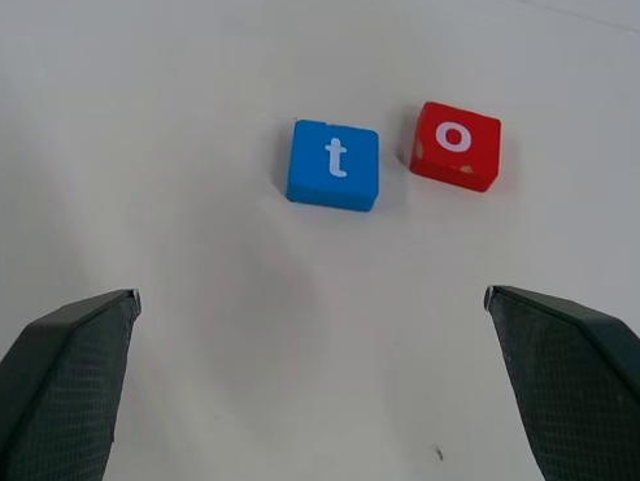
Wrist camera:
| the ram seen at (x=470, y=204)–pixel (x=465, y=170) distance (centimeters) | Ram not visible. |
| depth at pixel (x=570, y=472) (centimeters) | 8 |
| the tiles seen at (x=331, y=164) z distance from camera (centimeters) | 19 |
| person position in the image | Person not found. |
